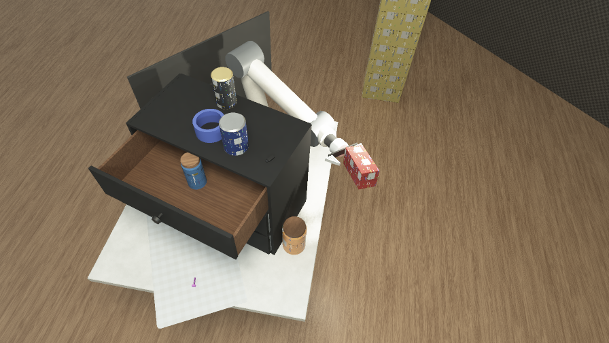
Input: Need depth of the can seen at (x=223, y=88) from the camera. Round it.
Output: about 1.2 meters
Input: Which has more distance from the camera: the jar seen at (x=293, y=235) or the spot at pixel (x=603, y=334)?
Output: the spot at pixel (x=603, y=334)
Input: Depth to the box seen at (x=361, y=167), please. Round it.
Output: about 1.2 meters
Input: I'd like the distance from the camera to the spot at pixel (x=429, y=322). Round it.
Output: about 2.0 meters
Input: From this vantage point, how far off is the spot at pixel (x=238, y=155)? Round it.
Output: about 1.1 meters
